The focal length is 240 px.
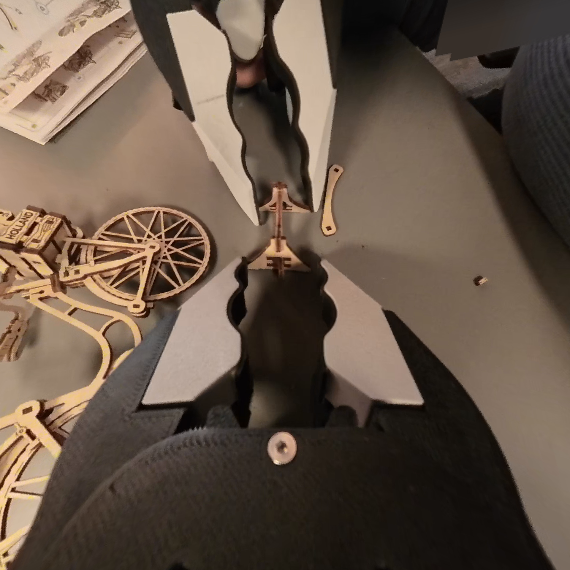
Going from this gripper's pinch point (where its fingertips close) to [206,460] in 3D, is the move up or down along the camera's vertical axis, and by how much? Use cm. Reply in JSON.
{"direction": "down", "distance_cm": 5.1}

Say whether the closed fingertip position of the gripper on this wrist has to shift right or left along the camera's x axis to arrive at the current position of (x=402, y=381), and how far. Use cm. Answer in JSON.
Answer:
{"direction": "right", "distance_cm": 3.3}

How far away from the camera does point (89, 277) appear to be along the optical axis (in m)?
0.127

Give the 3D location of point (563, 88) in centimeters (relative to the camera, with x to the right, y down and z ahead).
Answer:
(15.4, -10.8, 13.2)

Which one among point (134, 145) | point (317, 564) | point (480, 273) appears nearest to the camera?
point (317, 564)

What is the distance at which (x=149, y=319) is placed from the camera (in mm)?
143

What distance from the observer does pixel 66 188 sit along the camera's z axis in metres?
0.169

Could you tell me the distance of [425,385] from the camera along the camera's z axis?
67 millimetres

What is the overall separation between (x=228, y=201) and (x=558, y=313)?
221 millimetres

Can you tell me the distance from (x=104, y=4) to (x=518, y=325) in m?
0.390

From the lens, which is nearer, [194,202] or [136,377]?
[136,377]

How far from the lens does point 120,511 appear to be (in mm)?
42

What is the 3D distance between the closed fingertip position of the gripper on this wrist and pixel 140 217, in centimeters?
10.4

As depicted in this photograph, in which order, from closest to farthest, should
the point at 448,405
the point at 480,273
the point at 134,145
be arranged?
1. the point at 448,405
2. the point at 480,273
3. the point at 134,145

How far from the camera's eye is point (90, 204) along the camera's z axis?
0.166 meters

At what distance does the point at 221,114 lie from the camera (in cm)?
12.5

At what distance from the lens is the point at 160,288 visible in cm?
14.8

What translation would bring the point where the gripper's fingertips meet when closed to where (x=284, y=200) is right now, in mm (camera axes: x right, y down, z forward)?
(-1, -40, 5)

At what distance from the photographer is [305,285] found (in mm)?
151

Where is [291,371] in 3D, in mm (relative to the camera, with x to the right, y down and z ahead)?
(3, 49, 136)

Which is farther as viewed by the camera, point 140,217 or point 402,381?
point 140,217

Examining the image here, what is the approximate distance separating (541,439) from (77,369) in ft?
0.834

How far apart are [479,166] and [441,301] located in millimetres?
113

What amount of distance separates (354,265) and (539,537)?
0.521ft

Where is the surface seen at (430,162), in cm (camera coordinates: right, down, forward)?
(10.9, -9.1, 17.9)

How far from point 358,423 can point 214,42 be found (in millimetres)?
170

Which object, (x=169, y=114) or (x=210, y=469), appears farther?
(x=169, y=114)
